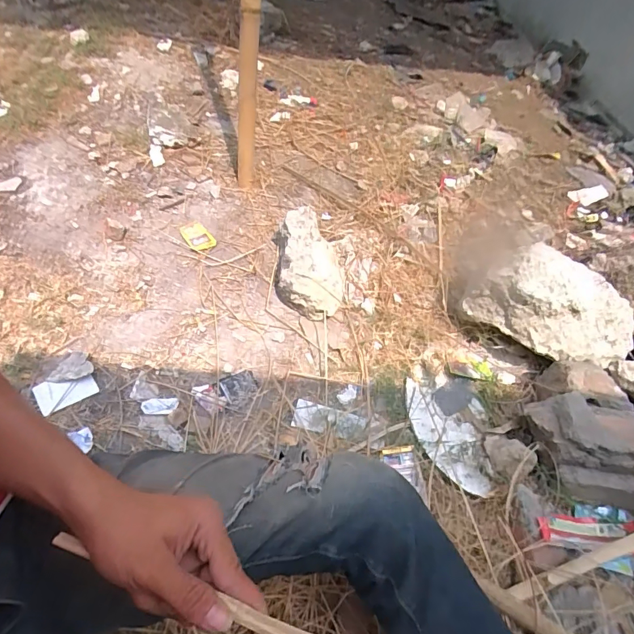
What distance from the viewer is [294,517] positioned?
1.455 feet

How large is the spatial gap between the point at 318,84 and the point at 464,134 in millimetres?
594

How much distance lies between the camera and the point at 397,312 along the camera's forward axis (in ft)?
3.494

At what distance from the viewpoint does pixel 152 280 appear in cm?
101.0

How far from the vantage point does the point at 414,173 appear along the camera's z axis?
140.1 centimetres

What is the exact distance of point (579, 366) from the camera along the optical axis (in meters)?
0.864

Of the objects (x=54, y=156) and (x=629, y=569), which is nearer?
(x=629, y=569)

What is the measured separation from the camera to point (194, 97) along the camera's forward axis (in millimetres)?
1412

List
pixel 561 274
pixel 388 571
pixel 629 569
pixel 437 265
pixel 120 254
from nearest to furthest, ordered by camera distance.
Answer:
pixel 388 571, pixel 629 569, pixel 561 274, pixel 120 254, pixel 437 265

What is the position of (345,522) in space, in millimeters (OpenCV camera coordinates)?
(30, 222, 452)

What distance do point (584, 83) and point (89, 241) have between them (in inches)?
82.99

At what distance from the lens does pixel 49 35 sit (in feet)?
4.601

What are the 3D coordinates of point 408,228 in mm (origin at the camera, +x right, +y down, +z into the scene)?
(260, -255, 1196)

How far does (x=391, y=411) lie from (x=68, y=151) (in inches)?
44.69

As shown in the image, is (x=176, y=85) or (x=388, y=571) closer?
(x=388, y=571)

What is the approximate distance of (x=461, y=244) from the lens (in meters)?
1.171

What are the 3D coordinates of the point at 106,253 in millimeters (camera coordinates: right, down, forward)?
(-529, -160, 1020)

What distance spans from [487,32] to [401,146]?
142.5 centimetres

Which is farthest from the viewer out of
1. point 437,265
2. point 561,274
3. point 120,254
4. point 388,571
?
point 437,265

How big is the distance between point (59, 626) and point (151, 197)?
1.023 m

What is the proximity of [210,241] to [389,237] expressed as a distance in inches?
19.76

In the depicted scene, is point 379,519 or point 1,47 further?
point 1,47

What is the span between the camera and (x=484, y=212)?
1.286m
